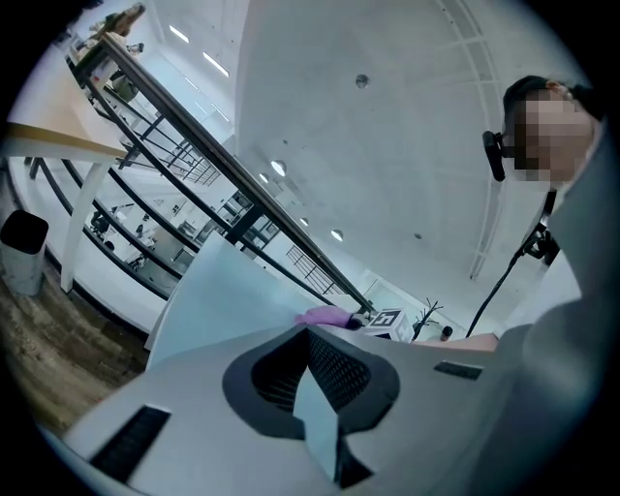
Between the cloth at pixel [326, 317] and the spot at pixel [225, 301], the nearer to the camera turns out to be the spot at pixel [225, 301].
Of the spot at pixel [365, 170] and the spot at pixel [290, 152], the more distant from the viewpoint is the spot at pixel [290, 152].
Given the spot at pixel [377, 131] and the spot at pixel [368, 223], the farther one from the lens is the spot at pixel [368, 223].
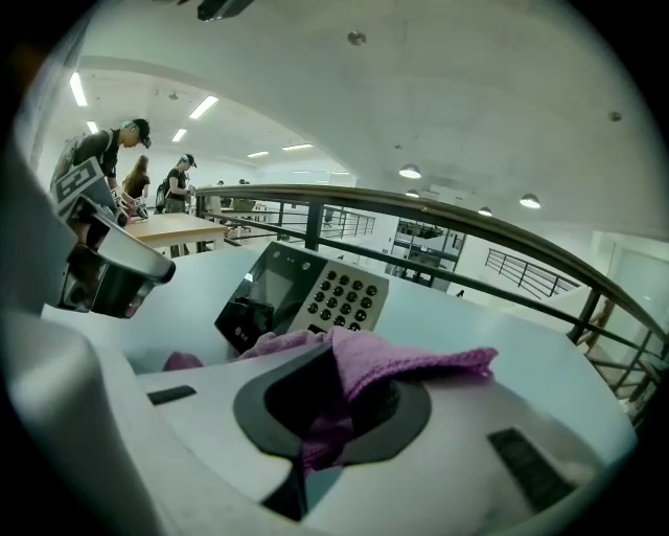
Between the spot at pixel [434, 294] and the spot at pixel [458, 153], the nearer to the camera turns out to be the spot at pixel [434, 294].
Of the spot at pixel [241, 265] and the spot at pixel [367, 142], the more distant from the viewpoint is the spot at pixel [367, 142].
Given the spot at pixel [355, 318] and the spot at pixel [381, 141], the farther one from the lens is the spot at pixel [381, 141].
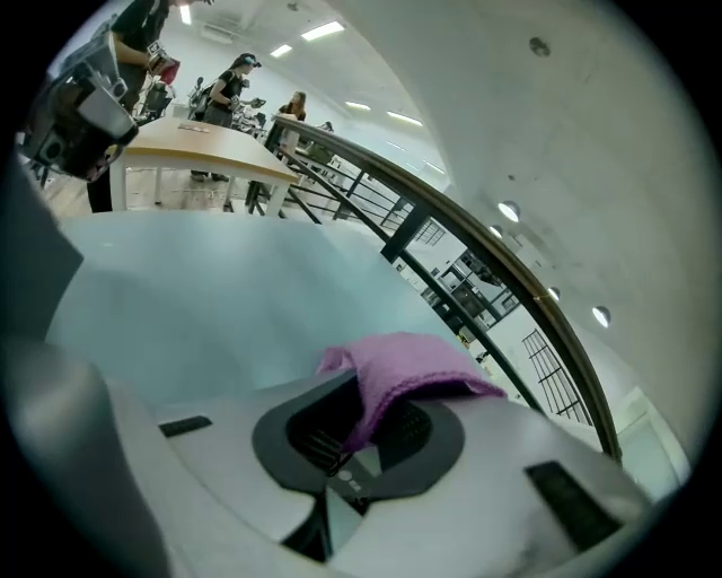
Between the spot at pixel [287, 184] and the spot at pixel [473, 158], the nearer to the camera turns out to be the spot at pixel [287, 184].
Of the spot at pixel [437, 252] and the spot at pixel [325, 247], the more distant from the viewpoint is the spot at pixel [437, 252].
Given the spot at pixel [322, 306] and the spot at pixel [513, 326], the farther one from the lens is the spot at pixel [513, 326].
